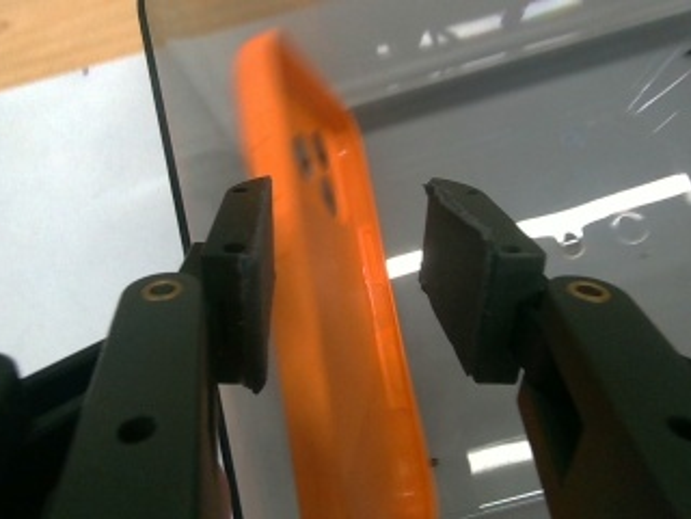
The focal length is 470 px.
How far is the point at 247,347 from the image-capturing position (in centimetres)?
8.3

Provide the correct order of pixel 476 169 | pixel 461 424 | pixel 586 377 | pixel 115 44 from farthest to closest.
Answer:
pixel 115 44 > pixel 476 169 > pixel 461 424 > pixel 586 377

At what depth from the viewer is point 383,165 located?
194 millimetres

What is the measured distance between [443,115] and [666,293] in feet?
0.35

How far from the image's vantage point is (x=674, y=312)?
17.6 centimetres

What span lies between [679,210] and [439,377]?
0.365 ft

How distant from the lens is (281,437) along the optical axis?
0.17 metres

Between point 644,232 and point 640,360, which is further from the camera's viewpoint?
point 644,232

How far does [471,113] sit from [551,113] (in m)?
0.03

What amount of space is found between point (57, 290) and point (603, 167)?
0.23m

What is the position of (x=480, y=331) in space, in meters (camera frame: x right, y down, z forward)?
(0.025, 0.013, 0.089)

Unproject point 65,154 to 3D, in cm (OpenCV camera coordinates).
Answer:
(-12.8, -4.8, 20.5)

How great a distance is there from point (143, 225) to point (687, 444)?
0.19 m

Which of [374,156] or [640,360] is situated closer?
[640,360]

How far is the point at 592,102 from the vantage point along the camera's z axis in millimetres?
195

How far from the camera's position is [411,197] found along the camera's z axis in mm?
191

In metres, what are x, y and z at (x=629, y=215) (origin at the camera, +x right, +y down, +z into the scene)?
(0.108, -0.017, 0.185)

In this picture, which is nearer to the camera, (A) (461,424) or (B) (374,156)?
(A) (461,424)

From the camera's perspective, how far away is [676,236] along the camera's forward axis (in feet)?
0.60

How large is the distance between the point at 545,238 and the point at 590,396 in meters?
0.13

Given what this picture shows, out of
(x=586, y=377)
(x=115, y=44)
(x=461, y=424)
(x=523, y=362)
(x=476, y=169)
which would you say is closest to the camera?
(x=586, y=377)

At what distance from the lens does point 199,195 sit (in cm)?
19.6

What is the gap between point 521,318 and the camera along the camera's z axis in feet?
0.28
